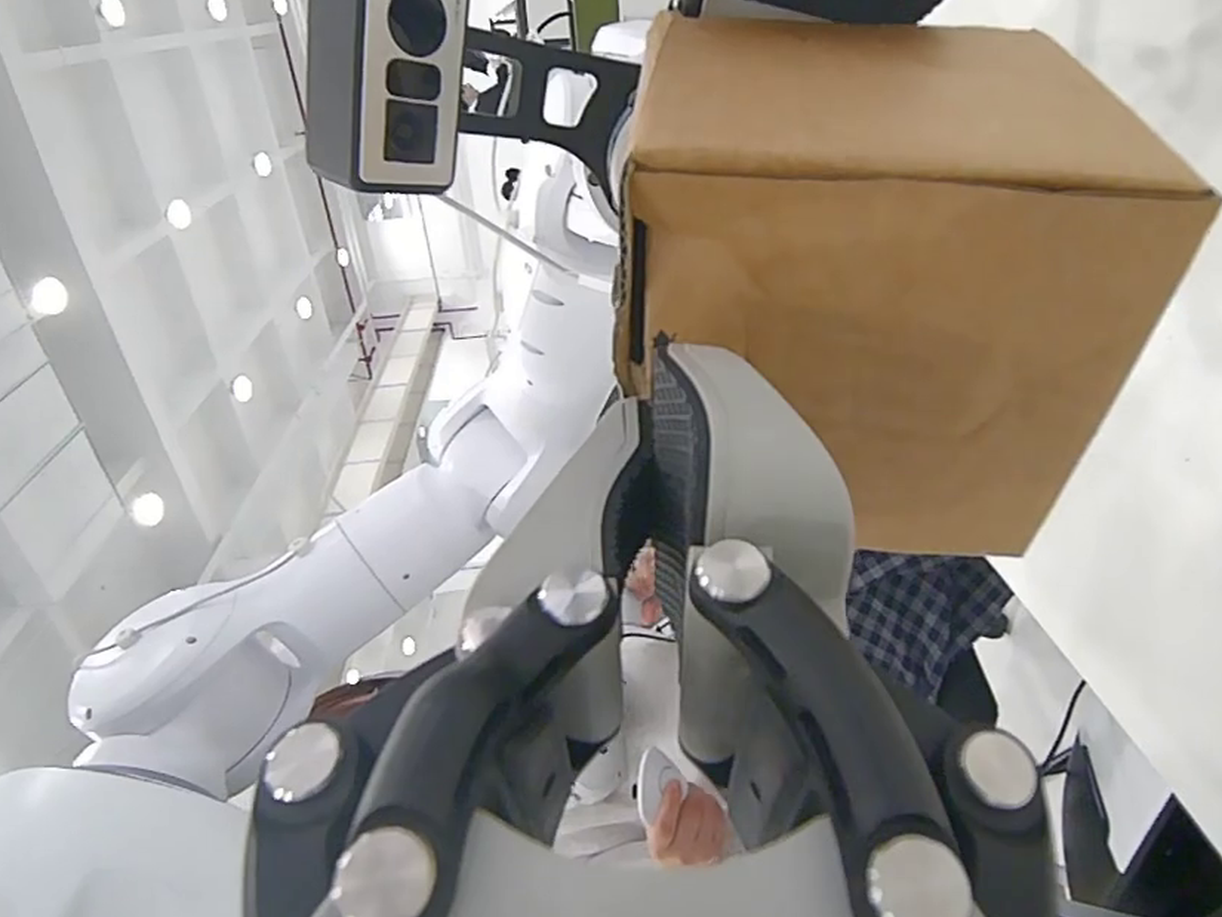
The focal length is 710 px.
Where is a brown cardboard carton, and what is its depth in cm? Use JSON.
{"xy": [936, 233], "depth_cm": 11.3}
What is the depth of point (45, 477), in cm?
372.2
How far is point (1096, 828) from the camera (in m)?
0.683
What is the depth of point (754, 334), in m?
0.128
